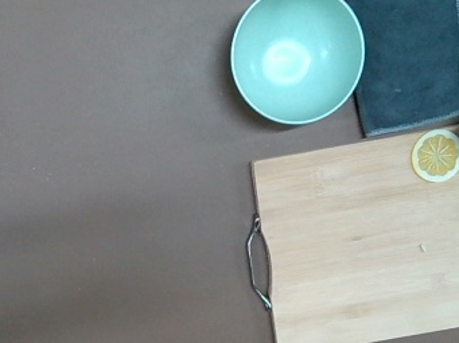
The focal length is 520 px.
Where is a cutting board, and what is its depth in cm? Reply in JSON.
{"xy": [369, 241], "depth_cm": 59.0}
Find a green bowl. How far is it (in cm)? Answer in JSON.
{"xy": [296, 50], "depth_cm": 54.8}
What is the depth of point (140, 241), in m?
0.595
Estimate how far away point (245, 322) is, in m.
0.616
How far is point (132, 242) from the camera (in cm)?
59.5
